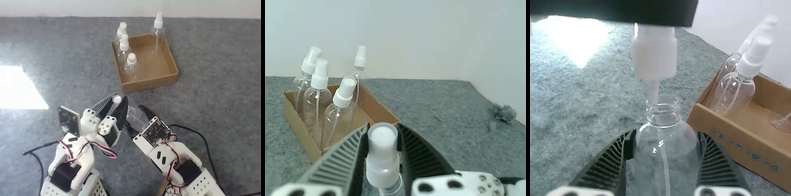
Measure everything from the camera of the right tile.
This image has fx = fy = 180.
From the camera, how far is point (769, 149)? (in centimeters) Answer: 20.9 centimeters from the camera.
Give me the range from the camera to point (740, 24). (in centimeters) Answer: The camera is 45.9 centimeters from point (740, 24).
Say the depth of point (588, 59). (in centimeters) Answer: The camera is 35.0 centimeters from point (588, 59).
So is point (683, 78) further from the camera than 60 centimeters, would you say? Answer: no
